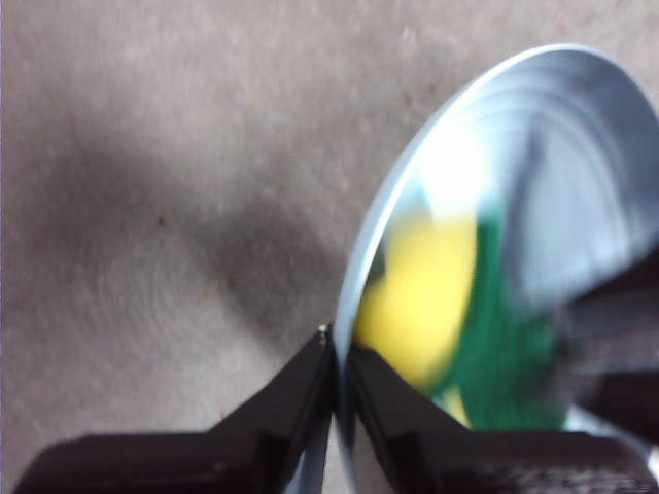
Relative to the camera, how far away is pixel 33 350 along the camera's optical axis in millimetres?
234

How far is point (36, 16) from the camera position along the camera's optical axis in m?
0.276

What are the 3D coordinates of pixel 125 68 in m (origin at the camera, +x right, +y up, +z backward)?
(-0.129, 0.109, -0.286)

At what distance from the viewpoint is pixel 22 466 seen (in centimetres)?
22.1

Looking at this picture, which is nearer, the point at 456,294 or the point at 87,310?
the point at 456,294

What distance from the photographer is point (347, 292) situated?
11.7 centimetres

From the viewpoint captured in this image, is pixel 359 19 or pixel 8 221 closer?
pixel 8 221

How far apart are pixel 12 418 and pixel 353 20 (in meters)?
0.331

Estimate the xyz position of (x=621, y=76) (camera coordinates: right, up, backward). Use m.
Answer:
(0.102, 0.062, -0.168)

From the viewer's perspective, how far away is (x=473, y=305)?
16.8 centimetres

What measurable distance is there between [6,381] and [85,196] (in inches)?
4.00

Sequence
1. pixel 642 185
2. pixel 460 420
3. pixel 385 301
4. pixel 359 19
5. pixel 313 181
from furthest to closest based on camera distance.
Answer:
pixel 359 19 → pixel 313 181 → pixel 642 185 → pixel 460 420 → pixel 385 301

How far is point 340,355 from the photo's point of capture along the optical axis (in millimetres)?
114

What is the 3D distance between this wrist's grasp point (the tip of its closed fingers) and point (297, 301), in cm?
15.4

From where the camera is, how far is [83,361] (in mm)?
239

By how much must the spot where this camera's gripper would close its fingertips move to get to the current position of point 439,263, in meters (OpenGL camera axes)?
(0.034, 0.022, -0.023)

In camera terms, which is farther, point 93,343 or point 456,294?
point 93,343

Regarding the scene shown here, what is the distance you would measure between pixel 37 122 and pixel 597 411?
0.305 m

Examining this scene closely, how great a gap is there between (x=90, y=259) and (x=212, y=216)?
0.225 feet

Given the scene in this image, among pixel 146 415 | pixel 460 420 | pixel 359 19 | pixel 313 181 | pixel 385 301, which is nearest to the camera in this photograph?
pixel 385 301

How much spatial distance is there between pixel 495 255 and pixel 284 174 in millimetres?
166

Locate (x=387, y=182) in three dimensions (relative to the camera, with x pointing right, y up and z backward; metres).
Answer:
(0.014, 0.018, -0.126)

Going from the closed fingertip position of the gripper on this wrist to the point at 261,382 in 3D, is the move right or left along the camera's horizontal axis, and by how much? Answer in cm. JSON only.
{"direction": "left", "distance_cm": 4.3}

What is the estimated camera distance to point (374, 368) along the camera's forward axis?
0.334 ft

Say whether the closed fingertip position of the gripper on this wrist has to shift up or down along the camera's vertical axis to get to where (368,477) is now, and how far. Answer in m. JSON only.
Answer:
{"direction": "down", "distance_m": 0.017}

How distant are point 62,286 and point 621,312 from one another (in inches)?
10.16

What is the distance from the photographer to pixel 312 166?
0.312m
